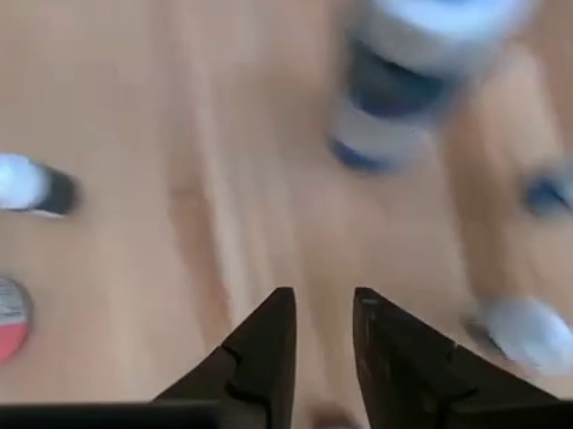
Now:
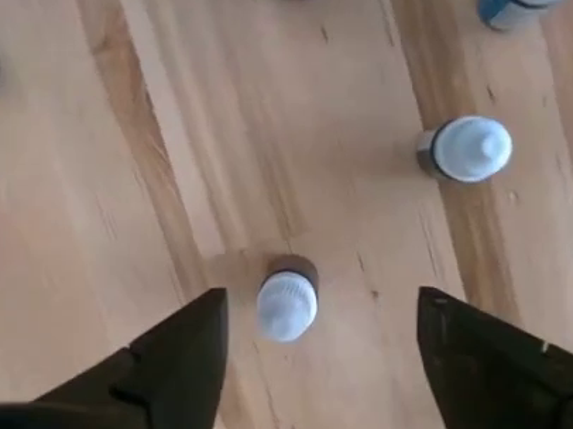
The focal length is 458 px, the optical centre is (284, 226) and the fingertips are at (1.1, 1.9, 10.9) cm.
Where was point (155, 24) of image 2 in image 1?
[234, 186]
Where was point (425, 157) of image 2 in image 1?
[475, 326]
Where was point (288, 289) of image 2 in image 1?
out of view
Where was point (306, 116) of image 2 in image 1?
[360, 274]
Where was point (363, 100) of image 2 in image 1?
[417, 268]
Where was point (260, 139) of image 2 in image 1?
[317, 292]
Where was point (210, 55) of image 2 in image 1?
[280, 216]
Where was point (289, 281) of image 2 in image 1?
out of view
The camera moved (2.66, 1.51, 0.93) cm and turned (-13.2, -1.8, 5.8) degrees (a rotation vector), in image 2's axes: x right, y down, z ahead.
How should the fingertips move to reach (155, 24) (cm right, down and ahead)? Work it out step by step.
In image 1: (234, 186)
Lens distortion: small
Corrected for the turn = (234, 186) rotated by (13.2, 1.8, -5.8) degrees = (237, 81)
Shift in x = 237 - 155 = 82 px
Pixels from centre = 237 - 284 = -47 px
Depth = (focal length × move right - pixels from centre × move ahead) / shift = (458 × 2.66 - (-47) × 0.93) / 82 = (1218.28 - (-43.71)) / 82 = 1261.99 / 82 = 15.4 cm
Right of the camera = (x - centre x) × depth / focal length = (155 - 284) × 15.4 / 458 = -4.3 cm
Down from the camera = (y - centre y) × depth / focal length = (24 - 226) × 15.4 / 458 = -6.8 cm
Offset = (right, down, depth) - fingertips = (-4.3, -6.8, 15.4) - (1.1, 1.9, 10.9) = (-5.4, -8.7, 4.5) cm
Would the fingertips close on that exact spot? no
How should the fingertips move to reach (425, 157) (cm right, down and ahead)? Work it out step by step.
In image 1: (475, 326)
Lens distortion: small
Corrected for the turn = (475, 326) rotated by (13.2, 1.8, -5.8) degrees = (492, 199)
Shift in x = 492 - 425 = 67 px
Pixels from centre = 492 - 284 = 208 px
Depth = (focal length × move right - pixels from centre × move ahead) / shift = (458 × 2.66 - 208 × 0.93) / 67 = (1218.28 - 193.44) / 67 = 1024.84 / 67 = 15.3 cm
Right of the camera = (x - centre x) × depth / focal length = (425 - 284) × 15.3 / 458 = 4.7 cm
Down from the camera = (y - centre y) × depth / focal length = (157 - 226) × 15.3 / 458 = -2.3 cm
Offset = (right, down, depth) - fingertips = (4.7, -2.3, 15.3) - (1.1, 1.9, 10.9) = (3.6, -4.2, 4.4) cm
Would the fingertips close on that exact spot? no
